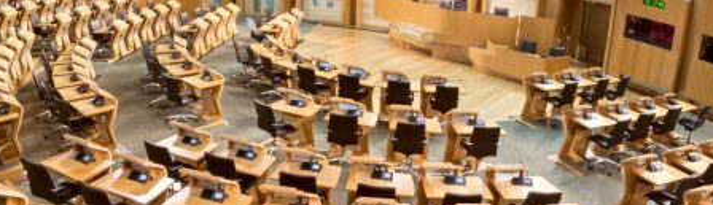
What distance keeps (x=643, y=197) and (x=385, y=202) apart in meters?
3.92

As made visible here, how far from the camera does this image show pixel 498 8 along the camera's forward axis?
20.3 metres

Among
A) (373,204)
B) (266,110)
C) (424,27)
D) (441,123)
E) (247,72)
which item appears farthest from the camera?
(424,27)

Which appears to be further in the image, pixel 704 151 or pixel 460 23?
pixel 460 23

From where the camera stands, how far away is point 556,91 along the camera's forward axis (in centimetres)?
1508

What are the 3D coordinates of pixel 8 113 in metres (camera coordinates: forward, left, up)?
(11.43, 4.49, -0.14)

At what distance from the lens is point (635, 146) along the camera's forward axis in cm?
1410

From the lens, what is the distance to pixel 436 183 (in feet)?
31.9

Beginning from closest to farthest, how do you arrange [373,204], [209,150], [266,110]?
[373,204] < [209,150] < [266,110]

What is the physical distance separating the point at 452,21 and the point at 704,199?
445 inches

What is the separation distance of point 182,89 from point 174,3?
23.8ft

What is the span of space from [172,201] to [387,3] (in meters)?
14.3

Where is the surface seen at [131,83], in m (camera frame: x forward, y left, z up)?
(16.49, 4.16, 0.35)

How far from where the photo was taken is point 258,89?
16.5 metres

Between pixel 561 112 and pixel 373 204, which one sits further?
pixel 561 112

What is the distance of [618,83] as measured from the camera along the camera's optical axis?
15820 mm

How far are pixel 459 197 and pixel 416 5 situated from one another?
40.5 feet

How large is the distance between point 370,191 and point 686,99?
978cm

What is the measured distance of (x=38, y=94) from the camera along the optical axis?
46.5 ft

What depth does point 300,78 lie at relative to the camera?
1516 centimetres

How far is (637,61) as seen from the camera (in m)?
18.3

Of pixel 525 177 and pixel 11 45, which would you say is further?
pixel 11 45

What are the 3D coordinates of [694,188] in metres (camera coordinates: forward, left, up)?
(10.16, -3.67, -0.94)
